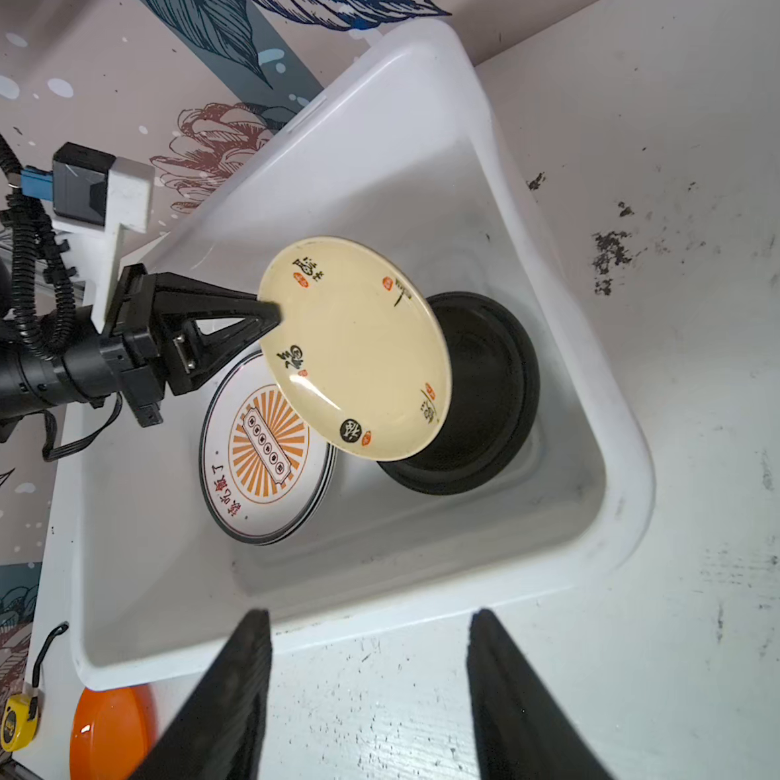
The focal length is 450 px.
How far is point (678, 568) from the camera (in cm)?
27.0
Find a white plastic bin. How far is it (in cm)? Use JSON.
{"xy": [390, 169], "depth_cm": 35.4}
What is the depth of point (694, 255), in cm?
29.8
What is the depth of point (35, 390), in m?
0.28
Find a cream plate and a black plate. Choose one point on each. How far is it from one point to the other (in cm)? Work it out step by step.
Cream plate: pixel (354, 351), depth ~ 31.1 cm
Black plate: pixel (474, 447), depth ~ 32.8 cm
Difference across the image ~ 10.8 cm
Depth difference = 32.8 - 31.1 = 1.7 cm
Straight-line distance = sqrt(difference across the image**2 + depth difference**2) = sqrt(10.8**2 + 1.7**2) = 10.9 cm
